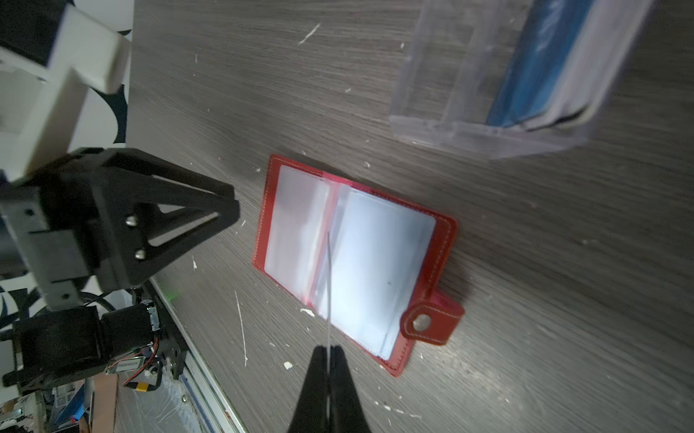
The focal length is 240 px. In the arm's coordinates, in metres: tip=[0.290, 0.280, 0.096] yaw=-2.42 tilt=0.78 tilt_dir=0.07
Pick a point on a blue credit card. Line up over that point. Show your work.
Blue credit card: at (555, 21)
Going straight down, the gripper lands at: (400, 303)
Error right in the picture ≈ 0.065 m
Error up in the picture ≈ 0.103 m
Picture right, in the arm's axes = (cos(yaw), sin(yaw)) = (cos(-2.42), sin(-2.42)) = (-0.751, -0.661)
Picture up, in the arm's axes = (-sin(yaw), cos(yaw)) = (0.661, -0.751)
Move = error right × picture right + error up × picture up = 0.065 × (-0.751, -0.661) + 0.103 × (0.661, -0.751) = (0.019, -0.120) m
Target = tip + move = (0.290, 0.280) + (0.019, -0.120) = (0.309, 0.160) m
Length of the move = √(0.019² + (-0.120)²) = 0.121 m
Lined up before moving (within 0.02 m)? 0.121 ≥ 0.02, so no
